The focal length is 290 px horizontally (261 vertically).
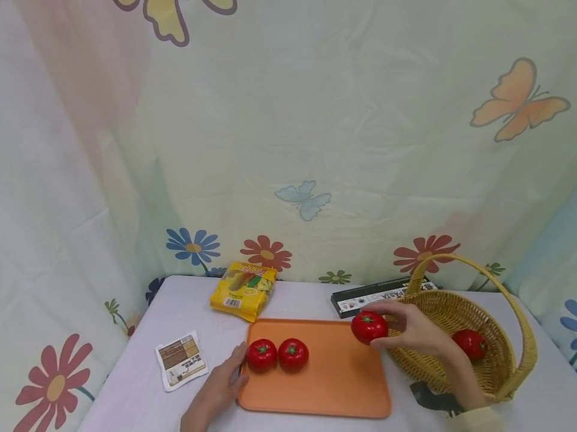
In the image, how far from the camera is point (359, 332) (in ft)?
1.73

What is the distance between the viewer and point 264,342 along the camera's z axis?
2.080 ft

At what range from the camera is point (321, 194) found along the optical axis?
0.63 metres

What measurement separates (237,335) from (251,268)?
0.20m

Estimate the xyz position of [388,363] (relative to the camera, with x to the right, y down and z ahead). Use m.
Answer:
(0.215, 0.354, 0.624)

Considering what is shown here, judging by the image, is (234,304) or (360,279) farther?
(360,279)

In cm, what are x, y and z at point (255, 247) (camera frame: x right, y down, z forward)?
(-9.3, 9.9, 80.8)

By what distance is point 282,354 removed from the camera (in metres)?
0.61

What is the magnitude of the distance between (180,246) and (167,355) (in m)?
0.30

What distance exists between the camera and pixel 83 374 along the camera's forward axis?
0.55 metres

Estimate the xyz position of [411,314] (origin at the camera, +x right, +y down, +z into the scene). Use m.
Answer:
(0.206, 0.183, 0.486)

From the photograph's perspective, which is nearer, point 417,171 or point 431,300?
point 417,171

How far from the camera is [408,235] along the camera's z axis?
727 millimetres

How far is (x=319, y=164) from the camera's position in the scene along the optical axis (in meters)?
0.58

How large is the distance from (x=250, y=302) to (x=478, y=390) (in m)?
0.48

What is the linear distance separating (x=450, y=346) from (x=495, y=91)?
482 millimetres

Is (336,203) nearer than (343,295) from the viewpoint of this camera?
Yes

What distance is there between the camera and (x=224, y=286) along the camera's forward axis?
0.76 meters

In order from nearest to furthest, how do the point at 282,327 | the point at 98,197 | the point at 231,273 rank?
the point at 98,197 → the point at 282,327 → the point at 231,273

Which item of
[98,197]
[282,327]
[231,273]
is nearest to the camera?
[98,197]

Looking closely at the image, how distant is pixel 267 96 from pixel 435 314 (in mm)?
709

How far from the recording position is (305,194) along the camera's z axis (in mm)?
635

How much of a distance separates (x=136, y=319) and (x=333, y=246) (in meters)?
0.58
